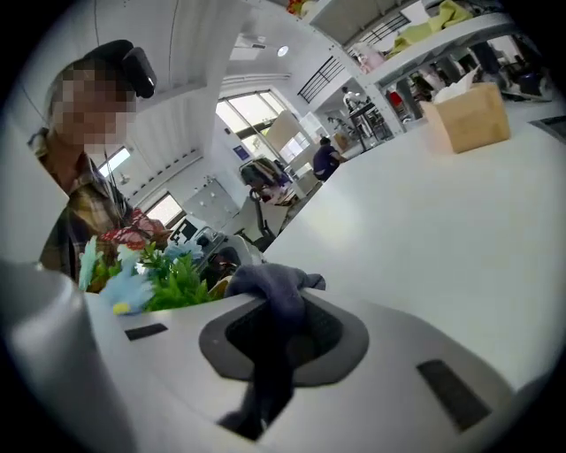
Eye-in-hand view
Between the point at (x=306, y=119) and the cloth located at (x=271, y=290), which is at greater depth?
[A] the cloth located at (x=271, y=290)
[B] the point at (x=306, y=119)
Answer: [B] the point at (x=306, y=119)
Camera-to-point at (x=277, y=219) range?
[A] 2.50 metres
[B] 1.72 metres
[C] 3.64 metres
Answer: [A] 2.50 metres
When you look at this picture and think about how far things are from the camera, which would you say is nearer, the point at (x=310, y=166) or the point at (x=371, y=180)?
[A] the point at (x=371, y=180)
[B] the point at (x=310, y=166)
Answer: [A] the point at (x=371, y=180)
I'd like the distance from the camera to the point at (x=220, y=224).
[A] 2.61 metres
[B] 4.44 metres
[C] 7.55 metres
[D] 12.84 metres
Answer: [A] 2.61 metres
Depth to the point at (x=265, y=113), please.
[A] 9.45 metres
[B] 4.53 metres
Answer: [B] 4.53 metres
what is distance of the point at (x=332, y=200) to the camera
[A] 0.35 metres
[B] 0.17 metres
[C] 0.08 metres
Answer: [A] 0.35 metres
